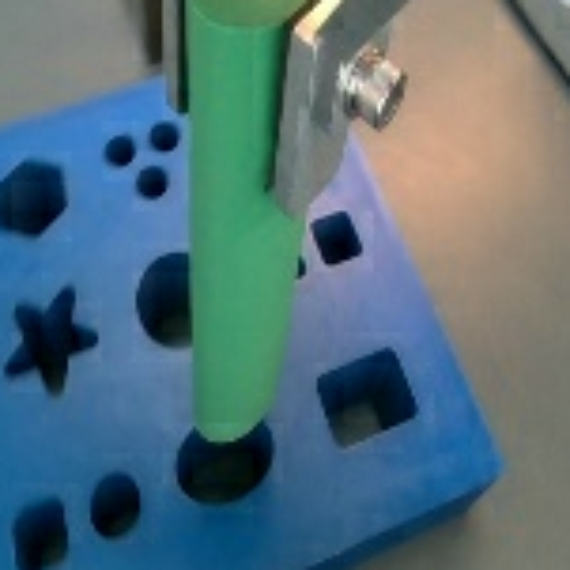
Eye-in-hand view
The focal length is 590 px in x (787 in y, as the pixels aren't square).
[INFO] distance from camera to the spot at (x=224, y=409) (centimetres): 22.1
[INFO] greater camera distance (the spot at (x=394, y=307), the spot at (x=288, y=20)): spot at (x=394, y=307)
[INFO] the spot at (x=568, y=118) z distance from camera (centimetres): 44.6
[INFO] depth to the spot at (x=537, y=428) (centimetres): 34.8
